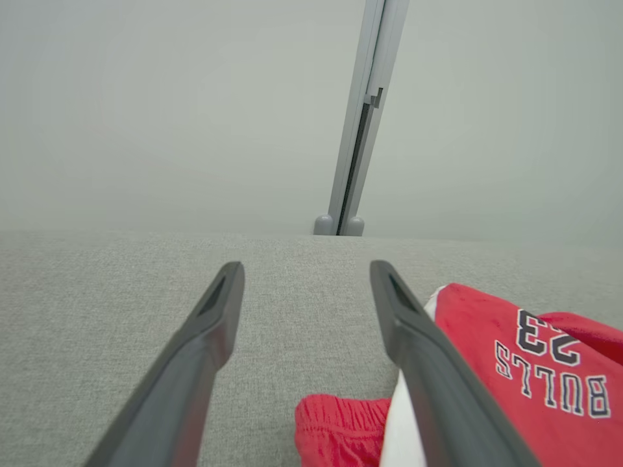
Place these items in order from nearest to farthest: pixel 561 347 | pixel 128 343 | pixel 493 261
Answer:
pixel 561 347, pixel 128 343, pixel 493 261

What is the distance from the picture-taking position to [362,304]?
263 mm

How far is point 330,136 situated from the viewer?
63.0 cm

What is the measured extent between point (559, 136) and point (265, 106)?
0.65m

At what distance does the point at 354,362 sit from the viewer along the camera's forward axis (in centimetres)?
20.7

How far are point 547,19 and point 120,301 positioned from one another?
804 millimetres

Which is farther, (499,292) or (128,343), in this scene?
(499,292)

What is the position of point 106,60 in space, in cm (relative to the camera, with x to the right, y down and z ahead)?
(-32.7, -27.7, 51.0)

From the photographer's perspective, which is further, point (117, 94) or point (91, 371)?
point (117, 94)

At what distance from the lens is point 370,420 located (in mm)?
145

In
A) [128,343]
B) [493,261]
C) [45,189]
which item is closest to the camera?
[128,343]

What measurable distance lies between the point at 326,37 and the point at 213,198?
0.36 m

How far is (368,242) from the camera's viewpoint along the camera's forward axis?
37.7 centimetres

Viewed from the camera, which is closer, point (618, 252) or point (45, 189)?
point (618, 252)

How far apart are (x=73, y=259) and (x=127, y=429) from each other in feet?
0.94

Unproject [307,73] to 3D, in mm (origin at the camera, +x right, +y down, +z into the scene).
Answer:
(-6, -280, 568)

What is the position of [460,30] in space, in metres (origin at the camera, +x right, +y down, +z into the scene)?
(0.264, -0.361, 0.566)

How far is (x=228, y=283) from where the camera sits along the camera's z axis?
9.4 centimetres

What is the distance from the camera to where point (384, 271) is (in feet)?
0.31

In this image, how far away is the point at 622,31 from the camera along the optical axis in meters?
0.60

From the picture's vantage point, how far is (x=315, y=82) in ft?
1.89

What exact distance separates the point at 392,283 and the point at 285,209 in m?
0.61

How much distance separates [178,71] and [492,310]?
0.57 m
